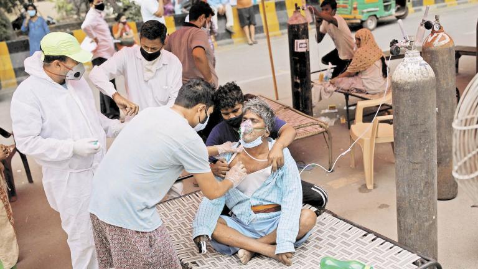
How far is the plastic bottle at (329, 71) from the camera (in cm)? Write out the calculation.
Endpoints: (331, 63), (325, 80)
True size ~ 24.6 cm
Size in the image = sqrt((331 - 325)**2 + (80 - 63)**2) = 18 px
Focal length ~ 540 px
Depth = focal length * true size / size in the image = 540 * 24.6 / 18 = 738.0 cm
